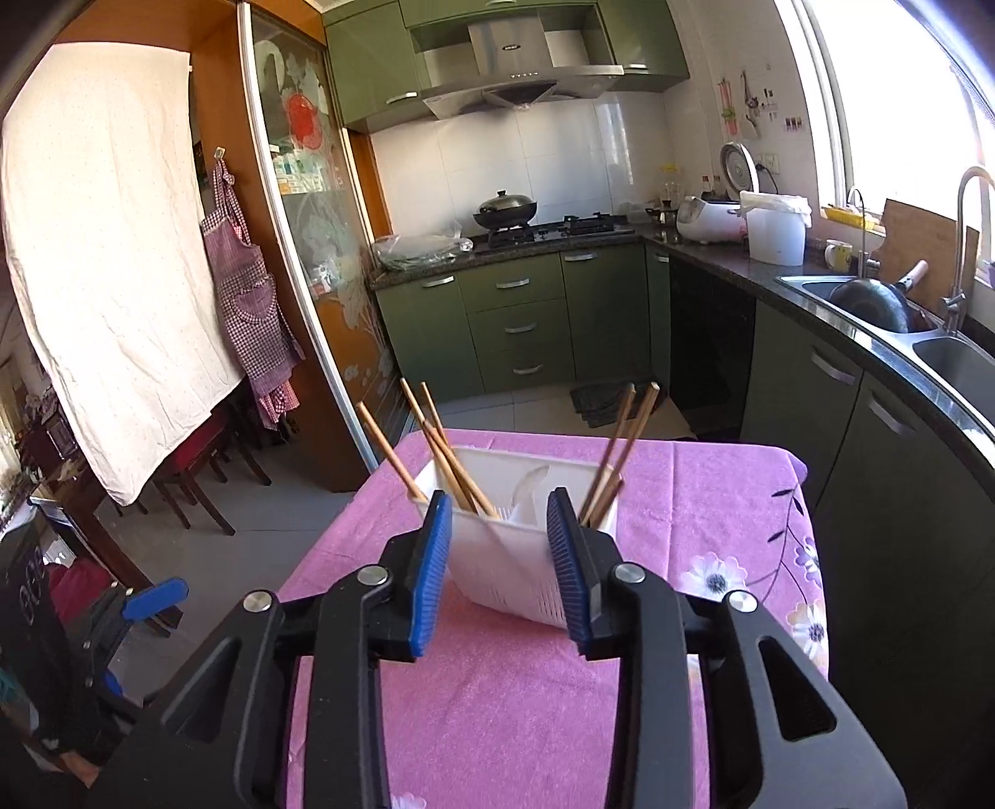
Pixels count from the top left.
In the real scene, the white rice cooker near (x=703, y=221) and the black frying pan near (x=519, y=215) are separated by 87.4 centimetres, point to point.
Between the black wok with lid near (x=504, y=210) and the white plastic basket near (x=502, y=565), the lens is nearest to the white plastic basket.
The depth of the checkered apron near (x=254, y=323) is 111.5 centimetres.
